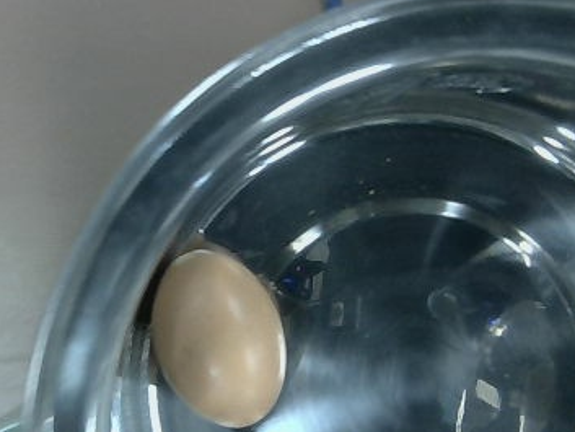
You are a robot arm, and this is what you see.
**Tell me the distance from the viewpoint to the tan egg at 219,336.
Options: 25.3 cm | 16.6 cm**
25.3 cm

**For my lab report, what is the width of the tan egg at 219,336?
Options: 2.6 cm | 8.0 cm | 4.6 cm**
4.6 cm

